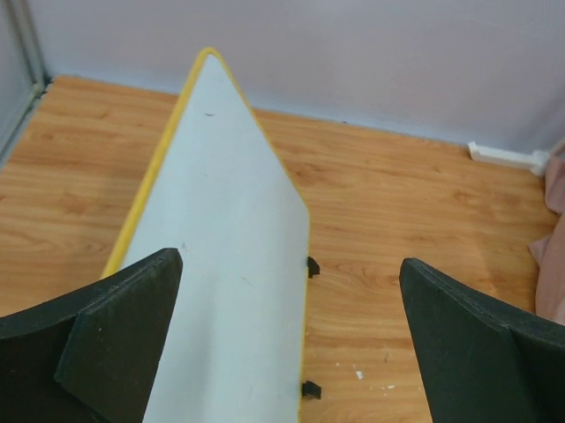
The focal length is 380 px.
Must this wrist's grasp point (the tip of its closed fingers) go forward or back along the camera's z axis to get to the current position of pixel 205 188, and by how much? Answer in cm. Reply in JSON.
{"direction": "forward", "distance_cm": 16.1}

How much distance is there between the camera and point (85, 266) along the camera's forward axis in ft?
1.52

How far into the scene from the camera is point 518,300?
0.58 meters

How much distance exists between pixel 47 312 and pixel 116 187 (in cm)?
49.9

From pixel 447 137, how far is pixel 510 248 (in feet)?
0.92

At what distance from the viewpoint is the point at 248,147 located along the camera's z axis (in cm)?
40.5

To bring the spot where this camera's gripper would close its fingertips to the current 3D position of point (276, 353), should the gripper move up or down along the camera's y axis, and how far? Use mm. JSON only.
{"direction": "down", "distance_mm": 119}

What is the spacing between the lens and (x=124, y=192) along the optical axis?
1.778 feet

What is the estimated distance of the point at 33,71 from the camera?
2.140ft

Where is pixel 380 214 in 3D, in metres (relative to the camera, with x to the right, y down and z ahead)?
(0.161, 0.005, 0.626)

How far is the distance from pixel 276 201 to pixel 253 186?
0.190 ft

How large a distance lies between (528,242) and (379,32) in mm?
455

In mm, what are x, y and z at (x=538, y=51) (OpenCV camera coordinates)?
(463, -290, 673)

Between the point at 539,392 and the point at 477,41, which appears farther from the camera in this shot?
the point at 477,41

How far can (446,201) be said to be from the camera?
2.245 ft

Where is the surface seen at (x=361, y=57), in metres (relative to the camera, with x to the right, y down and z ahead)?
(0.141, -0.273, 0.674)

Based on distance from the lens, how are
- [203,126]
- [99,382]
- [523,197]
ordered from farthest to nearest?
[523,197] > [203,126] > [99,382]

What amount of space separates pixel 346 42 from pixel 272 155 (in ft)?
1.04

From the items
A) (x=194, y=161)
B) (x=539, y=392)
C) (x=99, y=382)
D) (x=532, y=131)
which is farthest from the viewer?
(x=532, y=131)

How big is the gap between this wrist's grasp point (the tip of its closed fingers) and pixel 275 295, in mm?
253

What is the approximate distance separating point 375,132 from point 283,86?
205 millimetres

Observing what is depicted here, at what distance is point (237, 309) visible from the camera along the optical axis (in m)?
0.32

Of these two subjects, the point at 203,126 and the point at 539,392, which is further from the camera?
the point at 203,126

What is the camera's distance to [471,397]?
0.09 meters

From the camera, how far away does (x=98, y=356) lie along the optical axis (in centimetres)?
8.8

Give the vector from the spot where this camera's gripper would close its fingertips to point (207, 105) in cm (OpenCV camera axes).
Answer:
(-6.9, -11.5, 19.3)
